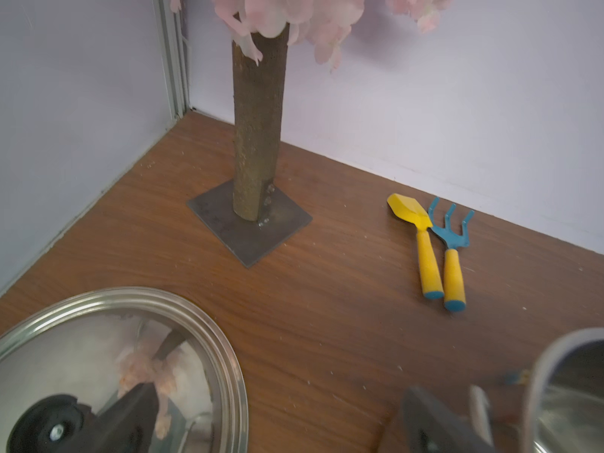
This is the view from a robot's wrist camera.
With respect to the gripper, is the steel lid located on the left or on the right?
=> left
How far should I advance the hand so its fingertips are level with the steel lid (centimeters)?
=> 11 cm
